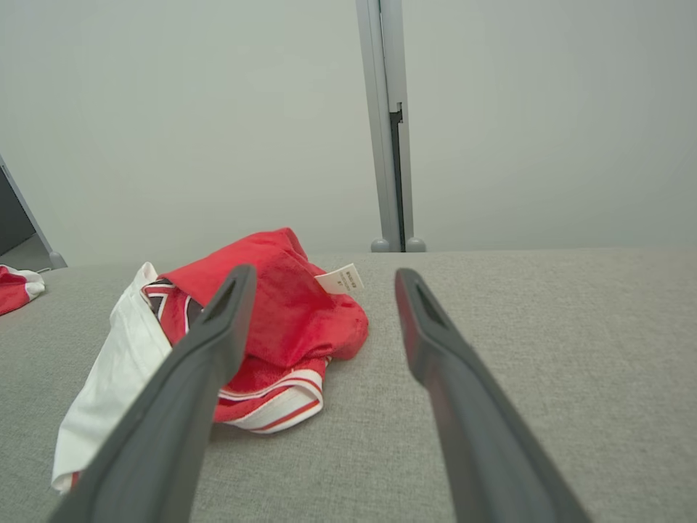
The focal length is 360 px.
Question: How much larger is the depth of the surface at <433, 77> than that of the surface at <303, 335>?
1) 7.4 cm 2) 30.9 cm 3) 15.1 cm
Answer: 2

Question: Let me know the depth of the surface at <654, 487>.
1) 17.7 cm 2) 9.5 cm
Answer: 1

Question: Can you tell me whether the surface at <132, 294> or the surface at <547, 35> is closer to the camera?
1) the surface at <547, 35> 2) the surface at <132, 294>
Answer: 2

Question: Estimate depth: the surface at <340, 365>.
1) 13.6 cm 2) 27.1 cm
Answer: 2

